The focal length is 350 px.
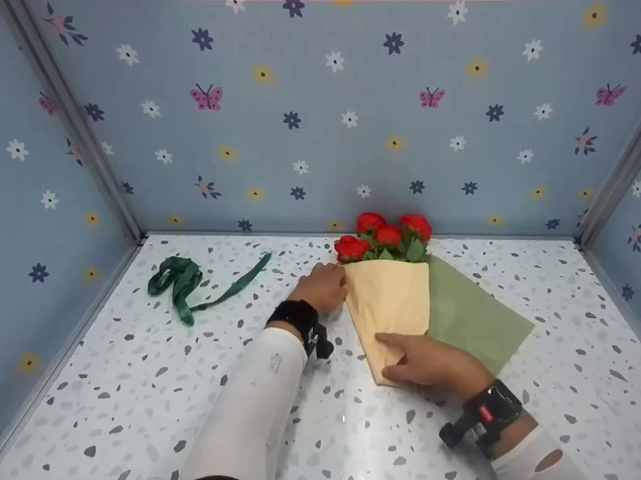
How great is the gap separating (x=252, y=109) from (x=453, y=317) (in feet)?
2.01

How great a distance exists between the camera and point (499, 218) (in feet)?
2.89

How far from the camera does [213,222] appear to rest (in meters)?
0.98

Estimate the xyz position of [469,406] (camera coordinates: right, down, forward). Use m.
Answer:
(0.216, 0.242, 0.485)

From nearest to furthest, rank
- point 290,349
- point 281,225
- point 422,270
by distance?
point 290,349 < point 422,270 < point 281,225

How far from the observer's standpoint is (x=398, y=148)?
0.79 meters

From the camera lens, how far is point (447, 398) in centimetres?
58.0

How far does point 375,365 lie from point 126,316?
517 mm

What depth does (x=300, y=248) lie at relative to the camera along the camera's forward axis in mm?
890

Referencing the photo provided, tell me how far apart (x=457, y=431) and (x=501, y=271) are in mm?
429

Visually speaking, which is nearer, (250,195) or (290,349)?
(290,349)

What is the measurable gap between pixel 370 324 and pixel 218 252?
0.42 metres

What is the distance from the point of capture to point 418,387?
58.5cm

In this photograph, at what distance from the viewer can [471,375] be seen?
49.7 cm

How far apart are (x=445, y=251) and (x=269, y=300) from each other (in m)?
0.44

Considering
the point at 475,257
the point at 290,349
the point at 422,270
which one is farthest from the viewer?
the point at 475,257

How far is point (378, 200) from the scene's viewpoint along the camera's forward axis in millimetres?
882

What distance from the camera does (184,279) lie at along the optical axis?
31.65 inches

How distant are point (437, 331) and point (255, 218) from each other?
542 mm

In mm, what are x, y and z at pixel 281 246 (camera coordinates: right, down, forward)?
(-96, 15, 899)

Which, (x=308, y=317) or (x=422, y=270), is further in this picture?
(x=422, y=270)

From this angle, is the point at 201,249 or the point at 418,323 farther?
the point at 201,249

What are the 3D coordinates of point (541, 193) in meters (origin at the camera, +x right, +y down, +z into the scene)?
(0.554, -0.117, 0.825)
